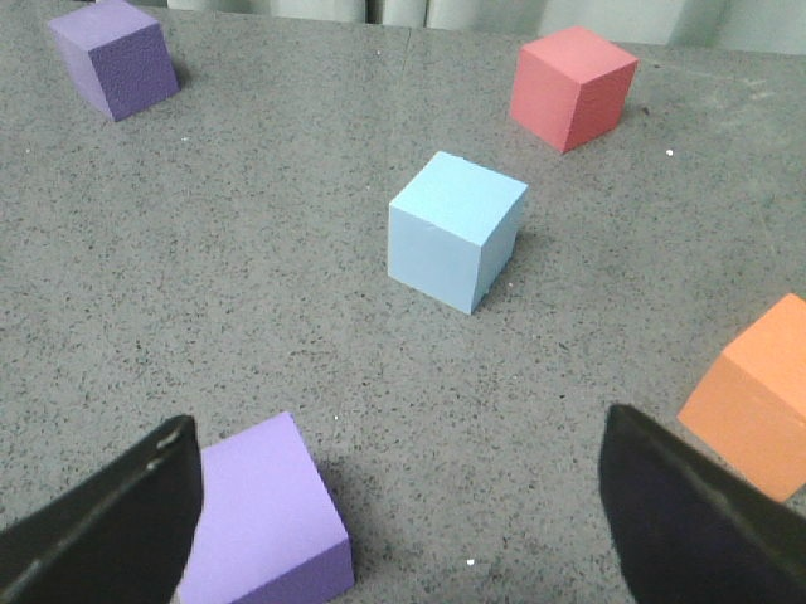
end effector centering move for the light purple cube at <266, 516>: 54 mm to the left, 93 mm down.
